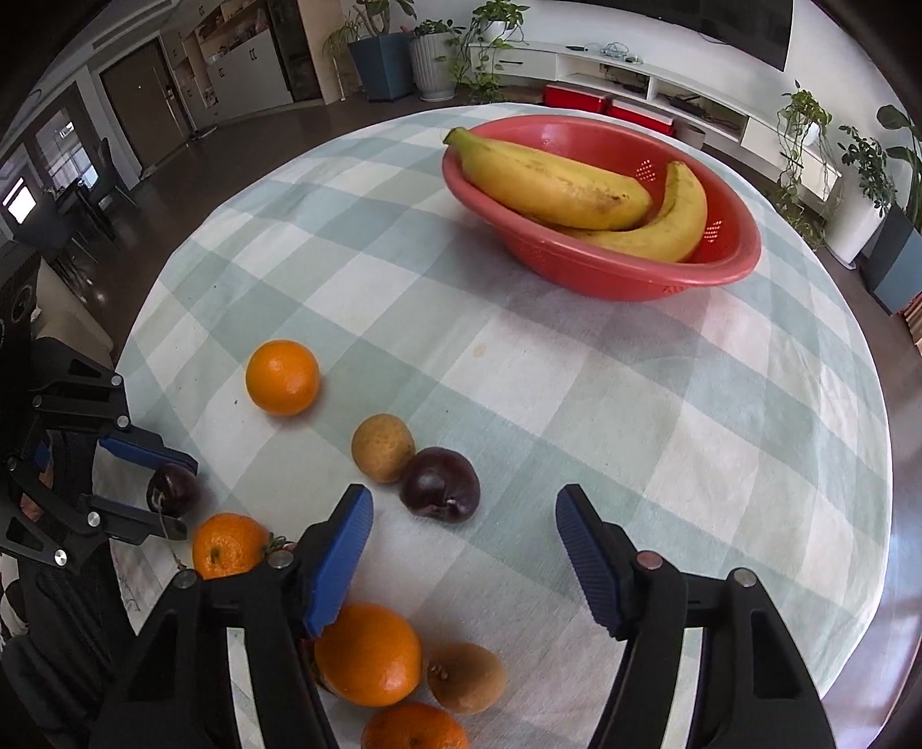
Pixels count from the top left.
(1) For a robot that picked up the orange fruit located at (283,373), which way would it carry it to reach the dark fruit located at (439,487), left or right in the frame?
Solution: Right
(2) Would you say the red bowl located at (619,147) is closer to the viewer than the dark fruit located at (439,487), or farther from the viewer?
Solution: Farther
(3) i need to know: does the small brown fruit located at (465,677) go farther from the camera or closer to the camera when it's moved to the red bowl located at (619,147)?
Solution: Farther
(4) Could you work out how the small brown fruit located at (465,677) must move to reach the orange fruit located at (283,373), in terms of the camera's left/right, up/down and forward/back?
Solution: Left 0.081 m, up 0.102 m, forward 0.054 m
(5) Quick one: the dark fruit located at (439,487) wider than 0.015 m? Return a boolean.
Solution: True
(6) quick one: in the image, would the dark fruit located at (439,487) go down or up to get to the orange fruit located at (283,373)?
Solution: Up
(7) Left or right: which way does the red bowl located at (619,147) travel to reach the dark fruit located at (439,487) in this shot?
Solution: Left
